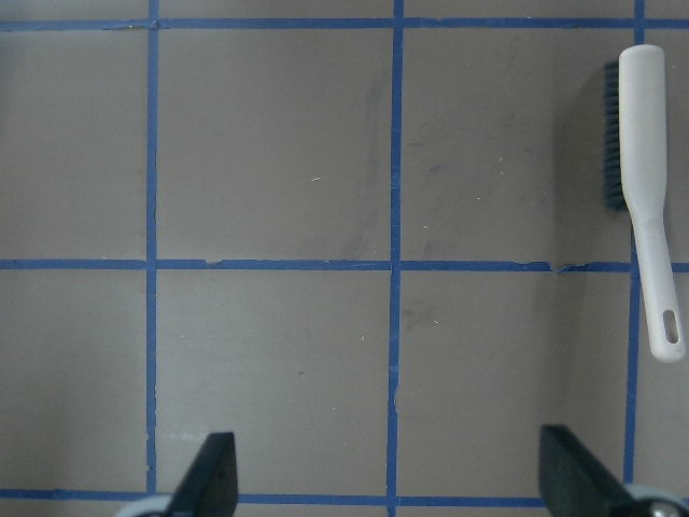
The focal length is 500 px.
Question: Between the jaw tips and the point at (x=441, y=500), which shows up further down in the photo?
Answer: The point at (x=441, y=500).

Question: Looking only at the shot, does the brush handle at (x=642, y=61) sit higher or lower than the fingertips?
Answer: Higher.

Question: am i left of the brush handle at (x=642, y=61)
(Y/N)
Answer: Y.

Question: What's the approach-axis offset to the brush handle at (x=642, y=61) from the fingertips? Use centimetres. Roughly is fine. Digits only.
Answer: 30

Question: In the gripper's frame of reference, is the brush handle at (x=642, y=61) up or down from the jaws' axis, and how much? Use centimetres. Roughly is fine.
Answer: up 20

